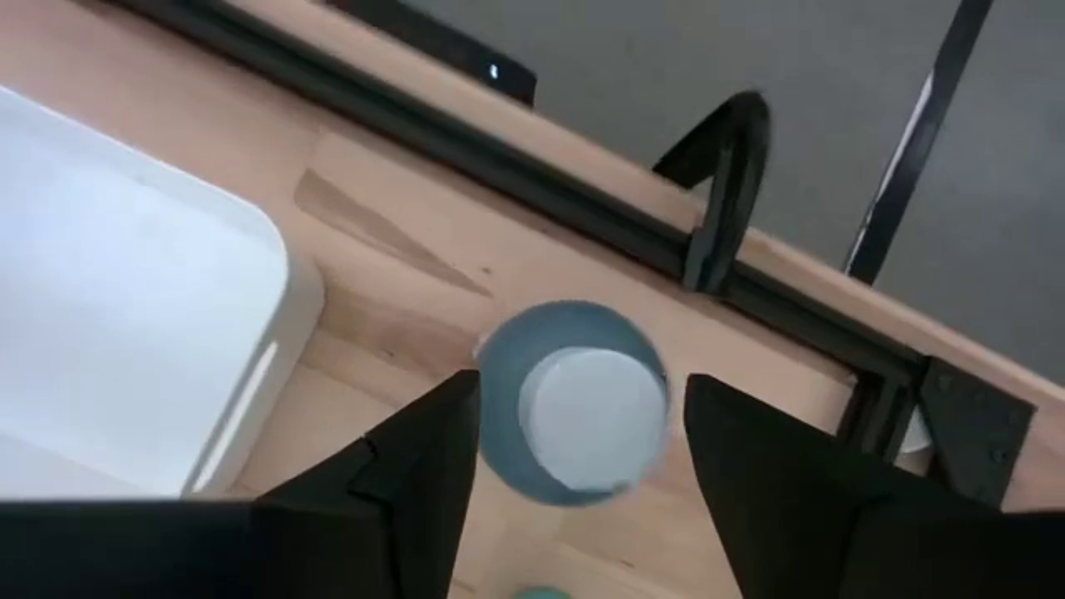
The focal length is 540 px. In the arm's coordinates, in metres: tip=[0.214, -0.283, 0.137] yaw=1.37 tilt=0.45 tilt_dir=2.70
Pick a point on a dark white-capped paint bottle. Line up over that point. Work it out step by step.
Dark white-capped paint bottle: at (573, 415)
Where the gripper would land: (580, 393)
Gap right in the picture ≈ -0.001 m
Gap up in the picture ≈ -0.005 m
Picture right, in the arm's axes = (cos(yaw), sin(yaw)) = (cos(1.37), sin(1.37)) = (0.199, 0.980)
Picture up, in the arm's axes = (-sin(yaw), cos(yaw)) = (-0.980, 0.199)
Move = gap right × picture right + gap up × picture up = -0.001 × (0.199, 0.980) + (-0.005) × (-0.980, 0.199) = (0.005, -0.002) m
New position = tip + move = (0.214, -0.283) + (0.005, -0.002) = (0.219, -0.285) m
Distance to move = √(0.005² + (-0.002)²) = 0.005 m
Lined up before moving (within 0.02 m)? 0.005 < 0.02, so yes
